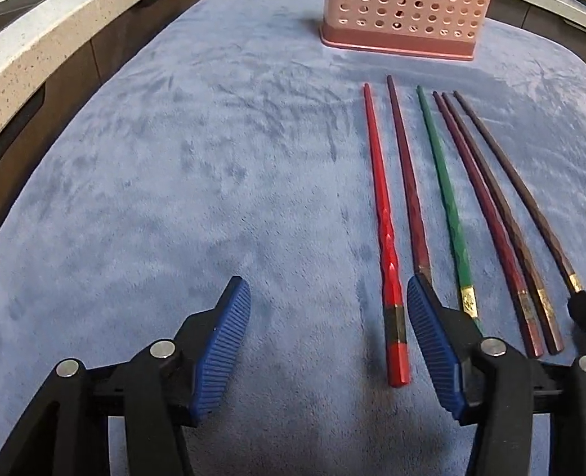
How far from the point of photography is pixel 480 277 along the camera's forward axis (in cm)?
17.3

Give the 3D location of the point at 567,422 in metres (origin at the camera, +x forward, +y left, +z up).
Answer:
(0.053, -0.060, -0.046)

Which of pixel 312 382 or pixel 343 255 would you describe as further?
pixel 343 255

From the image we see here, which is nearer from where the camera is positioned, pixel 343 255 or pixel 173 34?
pixel 343 255

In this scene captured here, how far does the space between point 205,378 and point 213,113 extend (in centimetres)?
21.5

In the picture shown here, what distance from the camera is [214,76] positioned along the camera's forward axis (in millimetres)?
280

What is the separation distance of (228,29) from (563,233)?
15.39 inches

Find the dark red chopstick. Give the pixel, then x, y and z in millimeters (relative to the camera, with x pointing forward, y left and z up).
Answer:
(407,173), at (214, -74, 41)

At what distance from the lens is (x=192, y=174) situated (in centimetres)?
21.1

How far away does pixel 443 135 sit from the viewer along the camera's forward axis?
24.2 centimetres

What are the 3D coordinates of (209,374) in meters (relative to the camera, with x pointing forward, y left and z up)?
(0.083, 0.022, -0.035)

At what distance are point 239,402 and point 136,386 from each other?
0.080 meters

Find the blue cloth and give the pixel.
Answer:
(156, 191)

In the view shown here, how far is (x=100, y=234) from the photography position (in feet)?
0.601

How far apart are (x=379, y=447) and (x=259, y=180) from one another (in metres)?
0.162

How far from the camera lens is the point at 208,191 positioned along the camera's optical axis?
20.4 centimetres

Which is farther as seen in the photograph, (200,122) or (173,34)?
(173,34)

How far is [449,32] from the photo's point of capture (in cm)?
29.9

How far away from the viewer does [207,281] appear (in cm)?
17.1
